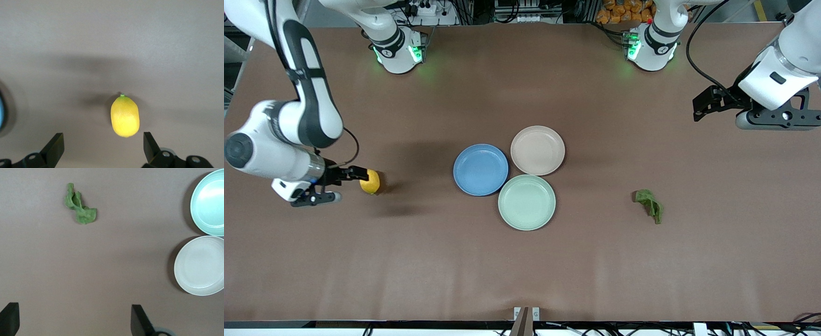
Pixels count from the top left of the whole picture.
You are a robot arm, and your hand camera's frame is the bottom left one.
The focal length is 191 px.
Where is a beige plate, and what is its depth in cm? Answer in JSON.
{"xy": [205, 265], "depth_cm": 61.2}
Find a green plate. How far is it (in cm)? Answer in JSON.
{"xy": [219, 201], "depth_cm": 57.6}
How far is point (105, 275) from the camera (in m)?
0.627
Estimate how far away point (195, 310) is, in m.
0.648
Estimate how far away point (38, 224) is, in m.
0.599
